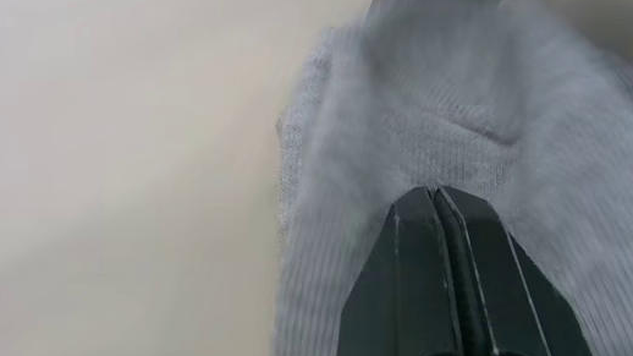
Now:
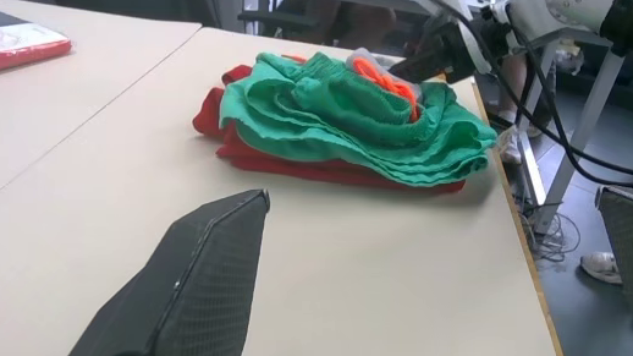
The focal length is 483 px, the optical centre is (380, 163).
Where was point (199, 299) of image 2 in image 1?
on the gripper
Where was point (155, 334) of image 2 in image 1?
on the gripper
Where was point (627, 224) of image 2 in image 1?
on the gripper
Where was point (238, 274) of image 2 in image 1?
on the gripper
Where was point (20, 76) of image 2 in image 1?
out of view
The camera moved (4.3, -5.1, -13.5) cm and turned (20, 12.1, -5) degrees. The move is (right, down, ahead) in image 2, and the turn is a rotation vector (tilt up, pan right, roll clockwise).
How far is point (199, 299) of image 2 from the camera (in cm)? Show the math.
In image 1: it moves with the camera, so can't triangulate
Depth by eye: about 6.6 cm
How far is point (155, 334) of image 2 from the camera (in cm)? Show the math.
In image 1: it moves with the camera, so can't triangulate
Depth by eye: about 5.7 cm
